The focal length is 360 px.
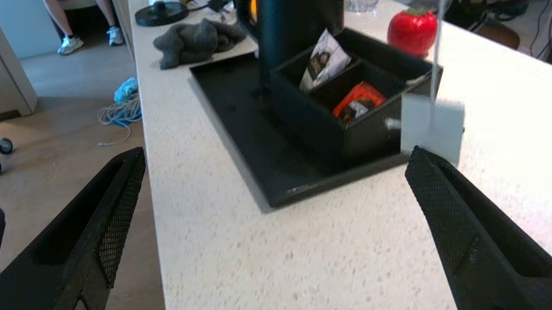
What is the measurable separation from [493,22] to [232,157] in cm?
135.0

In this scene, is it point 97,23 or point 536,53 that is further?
point 97,23

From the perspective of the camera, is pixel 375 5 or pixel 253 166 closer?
pixel 253 166

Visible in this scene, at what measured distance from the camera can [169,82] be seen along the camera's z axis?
63.9 cm

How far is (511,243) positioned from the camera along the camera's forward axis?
9.0 centimetres

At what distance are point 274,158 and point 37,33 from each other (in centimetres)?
347.6

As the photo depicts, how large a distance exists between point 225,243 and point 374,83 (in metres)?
0.259

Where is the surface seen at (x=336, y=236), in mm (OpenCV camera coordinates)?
(56, 76, 329)

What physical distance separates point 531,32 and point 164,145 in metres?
1.641

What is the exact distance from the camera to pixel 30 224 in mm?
1478

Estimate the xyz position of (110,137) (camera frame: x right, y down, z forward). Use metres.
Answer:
(-0.945, -0.101, 1.962)

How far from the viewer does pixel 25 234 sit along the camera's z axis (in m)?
1.431

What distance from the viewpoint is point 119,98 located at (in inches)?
89.28

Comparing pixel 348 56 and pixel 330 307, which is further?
pixel 348 56

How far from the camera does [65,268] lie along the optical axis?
71 mm

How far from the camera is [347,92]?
1.496 feet

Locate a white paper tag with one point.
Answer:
(432, 123)

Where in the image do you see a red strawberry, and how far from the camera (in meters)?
(411, 28), 0.582 meters

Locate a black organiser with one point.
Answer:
[353,110]

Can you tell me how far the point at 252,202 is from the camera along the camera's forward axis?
14.86 inches
